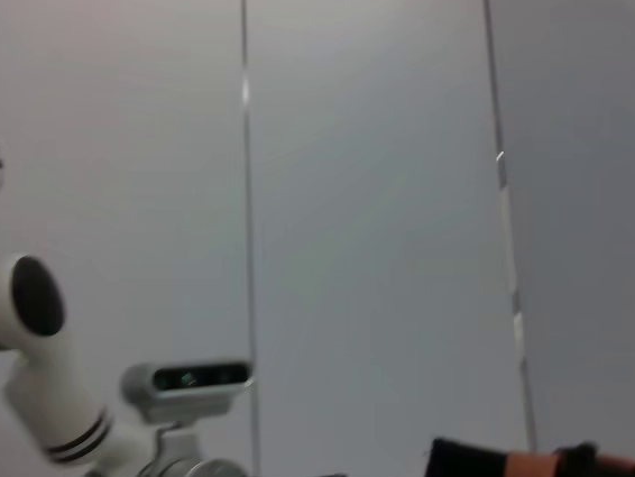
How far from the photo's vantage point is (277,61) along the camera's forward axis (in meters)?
0.954

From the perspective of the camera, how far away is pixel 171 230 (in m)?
0.849

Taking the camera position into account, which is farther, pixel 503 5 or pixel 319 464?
pixel 503 5

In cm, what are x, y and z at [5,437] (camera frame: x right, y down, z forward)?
(-32.7, 20.9, 73.1)

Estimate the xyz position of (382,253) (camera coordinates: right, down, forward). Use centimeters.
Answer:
(9.1, 2.1, 95.3)

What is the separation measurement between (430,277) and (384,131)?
22.5 centimetres

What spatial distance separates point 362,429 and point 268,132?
41.4 centimetres

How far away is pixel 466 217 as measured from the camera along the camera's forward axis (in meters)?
1.014

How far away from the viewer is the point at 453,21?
108.6cm

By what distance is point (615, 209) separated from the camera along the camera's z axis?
2.750 ft

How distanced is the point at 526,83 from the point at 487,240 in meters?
0.241

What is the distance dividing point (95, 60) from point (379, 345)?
20.22 inches

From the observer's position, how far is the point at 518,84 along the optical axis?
102.8cm

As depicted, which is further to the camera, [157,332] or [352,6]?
[352,6]

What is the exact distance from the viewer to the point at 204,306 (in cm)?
84.6

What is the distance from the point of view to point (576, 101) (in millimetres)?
907

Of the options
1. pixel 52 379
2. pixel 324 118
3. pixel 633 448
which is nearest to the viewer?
pixel 52 379

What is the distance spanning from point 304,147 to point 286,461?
415 mm

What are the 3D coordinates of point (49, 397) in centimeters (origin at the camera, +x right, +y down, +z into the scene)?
(-19.0, 11.3, 49.4)

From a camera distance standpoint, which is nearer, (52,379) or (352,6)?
(52,379)

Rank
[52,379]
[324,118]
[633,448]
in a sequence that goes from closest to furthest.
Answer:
[52,379], [633,448], [324,118]

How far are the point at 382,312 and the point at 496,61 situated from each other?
46.1 centimetres

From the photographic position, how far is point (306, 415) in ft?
2.840
